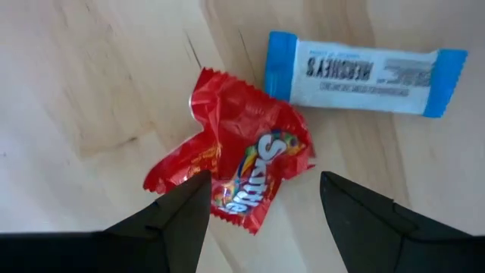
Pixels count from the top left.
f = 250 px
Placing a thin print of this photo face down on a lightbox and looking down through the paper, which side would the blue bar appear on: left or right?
left
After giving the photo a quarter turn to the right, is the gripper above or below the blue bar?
above
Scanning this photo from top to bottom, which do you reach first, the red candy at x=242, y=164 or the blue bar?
the blue bar
